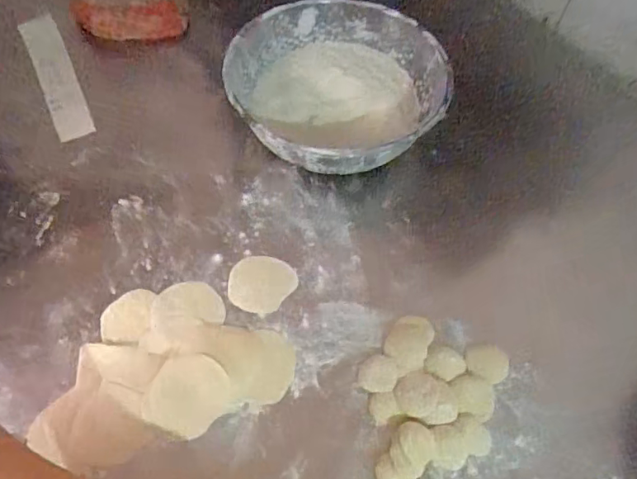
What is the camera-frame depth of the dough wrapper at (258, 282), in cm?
51.5
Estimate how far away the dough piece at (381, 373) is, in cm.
47.2
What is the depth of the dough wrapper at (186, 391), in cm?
45.8
